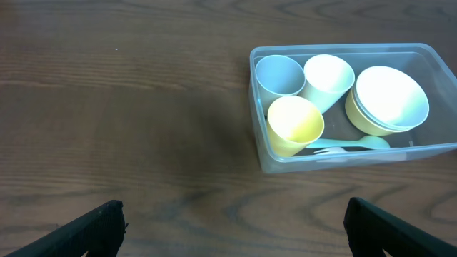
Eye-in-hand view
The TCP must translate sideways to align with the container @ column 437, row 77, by 333 millimeters right.
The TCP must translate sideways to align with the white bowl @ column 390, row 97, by 283 millimeters right.
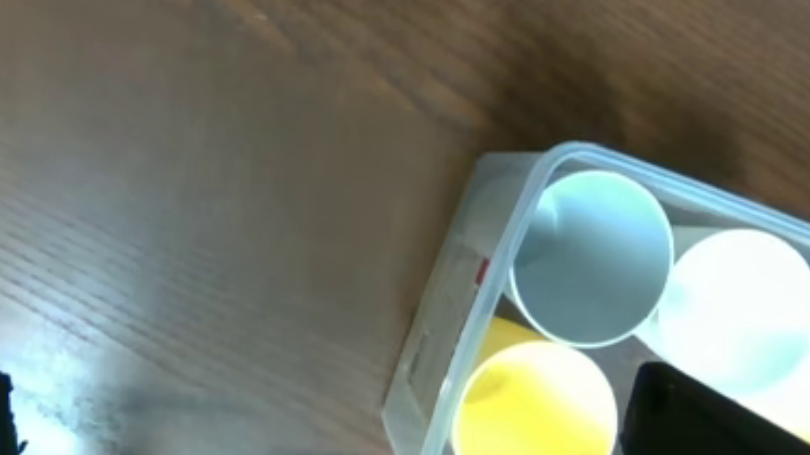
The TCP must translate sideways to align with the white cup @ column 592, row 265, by 143 millimeters right.
